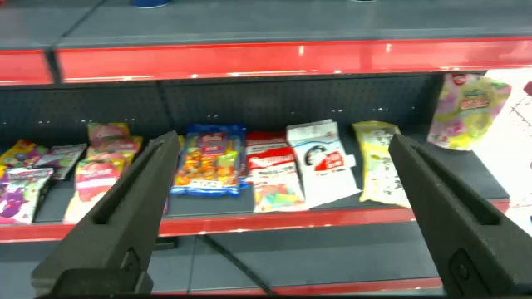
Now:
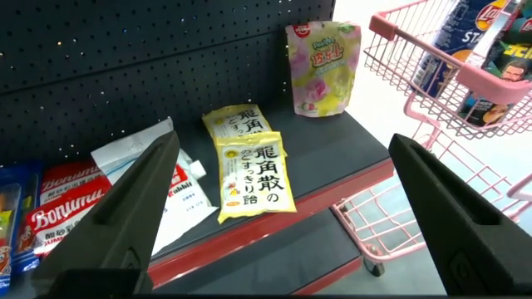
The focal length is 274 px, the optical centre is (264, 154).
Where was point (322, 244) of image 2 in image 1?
[410, 254]
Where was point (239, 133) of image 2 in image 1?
[382, 144]
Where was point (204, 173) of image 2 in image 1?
[354, 164]
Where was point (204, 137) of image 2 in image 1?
[352, 139]
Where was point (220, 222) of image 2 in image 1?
[361, 200]
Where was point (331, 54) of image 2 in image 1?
[478, 102]
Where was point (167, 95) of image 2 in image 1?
[337, 103]
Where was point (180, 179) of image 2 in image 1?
[341, 164]
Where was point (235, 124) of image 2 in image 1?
[379, 136]
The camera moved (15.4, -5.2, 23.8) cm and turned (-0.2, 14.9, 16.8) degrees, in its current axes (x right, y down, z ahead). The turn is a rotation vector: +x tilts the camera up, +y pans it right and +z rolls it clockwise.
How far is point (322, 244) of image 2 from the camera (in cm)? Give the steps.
In image 1: (410, 254)
Lens distortion: small
With the camera's turn undone = (410, 254) rotated by (0.2, -14.9, -16.8) degrees = (348, 211)
Parallax in y = 211 - 244 = -33 px
Pixels from centre = 211 - 154 = 57 px
Depth = (focal length × move down - pixels from centre × move ahead) / parallax = (274 × (-5.2) - 57 × 23.8) / (-33) = (-1424.8 - 1356.6) / (-33) = -2781.4 / (-33) = 84.3 cm
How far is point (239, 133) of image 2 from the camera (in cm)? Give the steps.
In image 1: (382, 144)
Lens distortion: small
With the camera's turn undone = (382, 144) rotated by (0.2, -14.9, -16.8) degrees = (298, 122)
Parallax in x = 298 - 239 = 59 px
Pixels from centre = 298 - 264 = 34 px
Depth = (focal length × move right - pixels from centre × move ahead) / parallax = (274 × 15.4 - 34 × 23.8) / 59 = (4219.6 - 809.2) / 59 = 3410.4 / 59 = 57.8 cm
